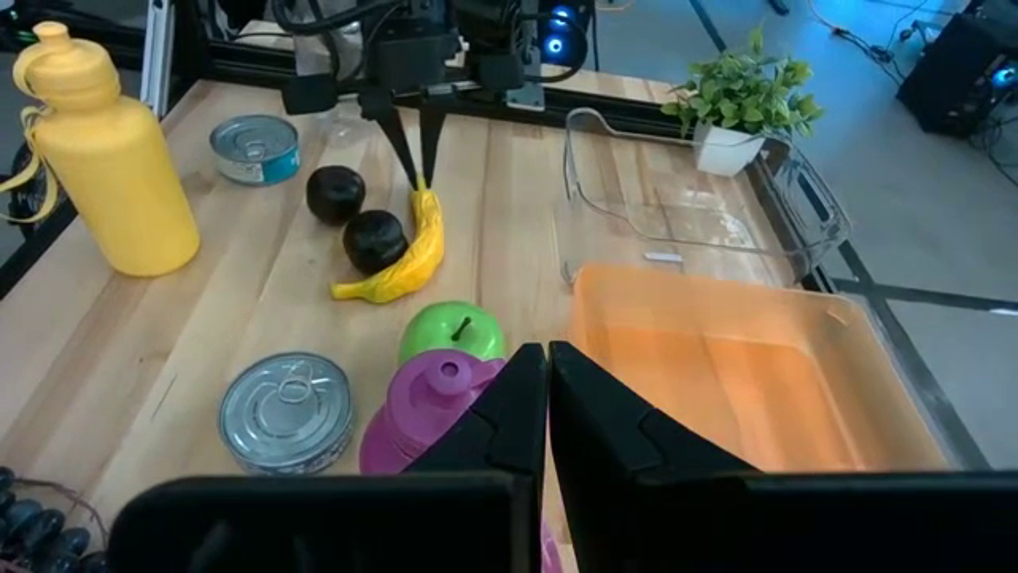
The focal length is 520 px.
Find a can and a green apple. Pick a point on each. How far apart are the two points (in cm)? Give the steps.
Can: at (283, 411), depth ~ 34.8 cm
Green apple: at (450, 325), depth ~ 36.7 cm
Gap in the image plane ~ 12.5 cm
Depth gap = 36.7 - 34.8 = 1.9 cm
Total distance = sqrt(gap in the image plane**2 + depth gap**2) = sqrt(12.5**2 + 1.9**2) = 12.6 cm
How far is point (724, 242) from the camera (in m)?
0.585
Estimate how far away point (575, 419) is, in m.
0.080
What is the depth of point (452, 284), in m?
0.484
